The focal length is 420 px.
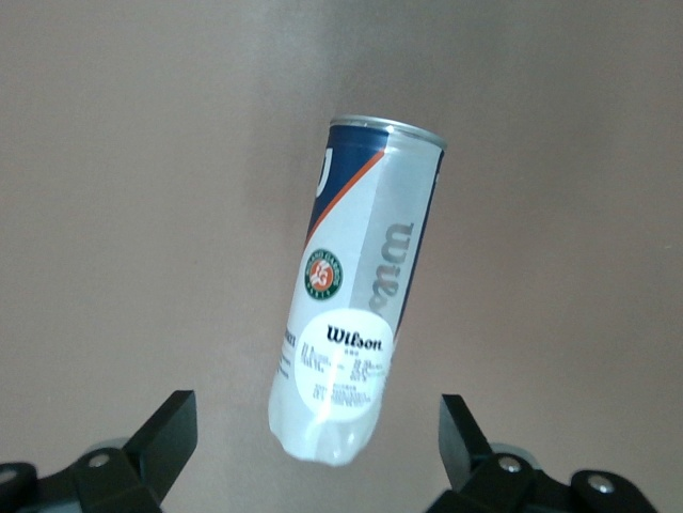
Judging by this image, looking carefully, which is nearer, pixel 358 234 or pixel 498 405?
pixel 358 234

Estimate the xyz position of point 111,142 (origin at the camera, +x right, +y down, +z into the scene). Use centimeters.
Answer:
(-16.4, -8.3, 28.8)

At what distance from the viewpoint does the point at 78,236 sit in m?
0.296

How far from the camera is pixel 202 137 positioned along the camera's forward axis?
0.292 metres

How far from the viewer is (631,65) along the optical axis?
304 mm

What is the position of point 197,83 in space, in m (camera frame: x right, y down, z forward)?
(-0.102, -0.123, 0.286)

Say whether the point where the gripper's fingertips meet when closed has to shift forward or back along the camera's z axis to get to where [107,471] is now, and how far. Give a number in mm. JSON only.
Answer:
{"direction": "back", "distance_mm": 65}

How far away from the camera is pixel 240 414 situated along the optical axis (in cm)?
32.2

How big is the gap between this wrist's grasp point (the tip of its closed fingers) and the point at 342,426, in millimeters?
97

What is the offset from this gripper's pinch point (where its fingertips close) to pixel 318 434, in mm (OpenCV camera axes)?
(-6, 44, 89)

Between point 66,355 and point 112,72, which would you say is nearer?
point 112,72

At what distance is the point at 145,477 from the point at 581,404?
34.3 centimetres

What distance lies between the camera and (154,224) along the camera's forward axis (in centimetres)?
29.8

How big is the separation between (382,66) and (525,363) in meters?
0.253

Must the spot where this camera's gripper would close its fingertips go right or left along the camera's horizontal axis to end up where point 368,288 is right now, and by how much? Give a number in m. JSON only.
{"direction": "right", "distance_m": 0.024}

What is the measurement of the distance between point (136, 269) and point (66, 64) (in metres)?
0.146

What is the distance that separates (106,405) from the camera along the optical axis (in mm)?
314

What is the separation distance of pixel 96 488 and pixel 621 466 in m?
0.409

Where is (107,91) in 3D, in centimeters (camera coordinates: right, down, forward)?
(-16.4, -11.7, 28.3)

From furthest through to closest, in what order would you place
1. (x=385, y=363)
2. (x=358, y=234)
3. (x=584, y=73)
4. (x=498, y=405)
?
(x=498, y=405), (x=584, y=73), (x=385, y=363), (x=358, y=234)

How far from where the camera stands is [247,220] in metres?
0.302

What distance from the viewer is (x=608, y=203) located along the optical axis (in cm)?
31.7

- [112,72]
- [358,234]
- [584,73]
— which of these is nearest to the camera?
[358,234]

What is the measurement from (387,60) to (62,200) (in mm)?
252

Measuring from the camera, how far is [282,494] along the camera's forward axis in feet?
1.096

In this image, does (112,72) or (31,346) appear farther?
(31,346)

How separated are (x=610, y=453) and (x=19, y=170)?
510 mm
